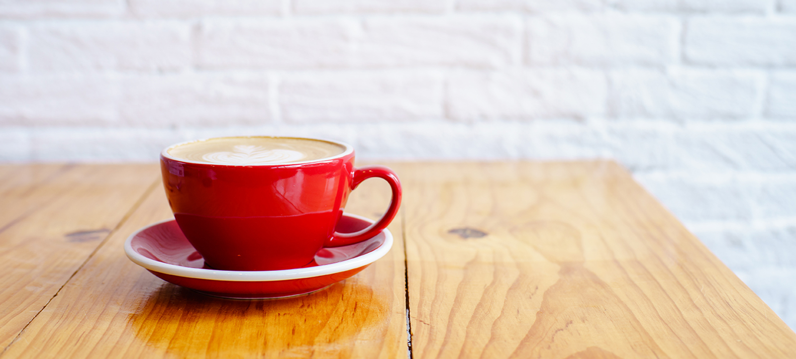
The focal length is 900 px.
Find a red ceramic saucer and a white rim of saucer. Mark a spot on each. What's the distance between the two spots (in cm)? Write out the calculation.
Red ceramic saucer: at (250, 285), depth ≈ 49.0 cm
White rim of saucer: at (255, 273), depth ≈ 48.5 cm
Gap across the image ≈ 0.8 cm
Depth gap = 49.0 − 48.5 = 0.5 cm
Distance = √(gap across the image² + depth gap²) = √(0.8² + 0.5²) = 0.9 cm
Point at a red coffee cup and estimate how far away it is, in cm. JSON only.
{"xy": [267, 207], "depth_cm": 50.3}
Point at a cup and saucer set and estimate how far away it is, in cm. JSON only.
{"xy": [262, 218], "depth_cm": 50.7}
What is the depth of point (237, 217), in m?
0.506
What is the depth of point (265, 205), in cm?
50.3
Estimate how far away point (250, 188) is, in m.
0.498
